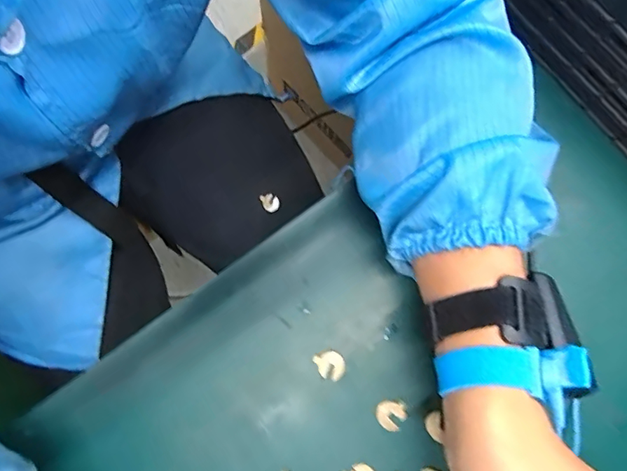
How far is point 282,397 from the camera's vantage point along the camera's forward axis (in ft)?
1.04

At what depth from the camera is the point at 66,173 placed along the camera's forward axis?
0.44 meters

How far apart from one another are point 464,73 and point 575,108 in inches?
5.00

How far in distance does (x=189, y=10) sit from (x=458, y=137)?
20.1 centimetres

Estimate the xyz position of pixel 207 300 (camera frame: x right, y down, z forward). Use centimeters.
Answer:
(-7.5, 4.5, 32.6)

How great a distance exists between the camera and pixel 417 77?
304 millimetres

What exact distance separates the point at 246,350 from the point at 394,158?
0.16 metres

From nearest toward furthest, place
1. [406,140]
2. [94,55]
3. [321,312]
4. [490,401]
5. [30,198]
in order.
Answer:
[490,401] → [94,55] → [406,140] → [321,312] → [30,198]

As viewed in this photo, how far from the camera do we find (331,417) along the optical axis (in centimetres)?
31.7

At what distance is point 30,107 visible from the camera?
271mm

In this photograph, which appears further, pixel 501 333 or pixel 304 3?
pixel 304 3

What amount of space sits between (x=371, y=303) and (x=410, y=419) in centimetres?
7.8

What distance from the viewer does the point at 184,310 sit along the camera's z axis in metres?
0.32

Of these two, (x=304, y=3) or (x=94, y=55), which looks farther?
(x=304, y=3)

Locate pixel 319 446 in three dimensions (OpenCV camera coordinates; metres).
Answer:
(0.003, 0.137, 0.312)

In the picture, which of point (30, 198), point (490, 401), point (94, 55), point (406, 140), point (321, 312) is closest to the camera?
point (490, 401)

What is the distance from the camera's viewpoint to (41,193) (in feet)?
1.48

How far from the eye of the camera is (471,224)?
270 mm

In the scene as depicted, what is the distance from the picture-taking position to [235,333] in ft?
1.06

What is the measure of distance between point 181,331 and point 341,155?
29.65 inches

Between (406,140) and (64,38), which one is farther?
(406,140)

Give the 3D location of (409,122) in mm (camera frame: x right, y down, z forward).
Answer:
(59, -70, 300)

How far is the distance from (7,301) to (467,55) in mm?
494
